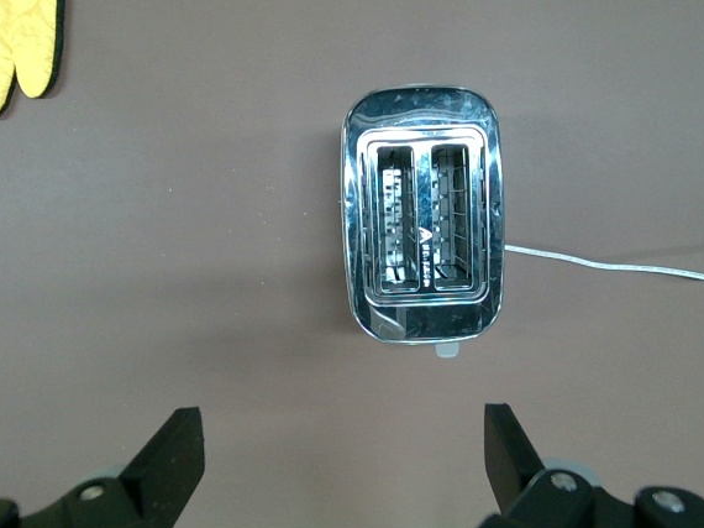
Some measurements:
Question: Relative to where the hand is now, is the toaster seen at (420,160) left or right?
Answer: Right

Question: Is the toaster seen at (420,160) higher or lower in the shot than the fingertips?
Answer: Higher

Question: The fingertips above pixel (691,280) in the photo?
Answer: No

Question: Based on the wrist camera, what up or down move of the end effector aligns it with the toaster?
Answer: Up 10.0 cm

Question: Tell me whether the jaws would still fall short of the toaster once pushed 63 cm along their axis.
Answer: No

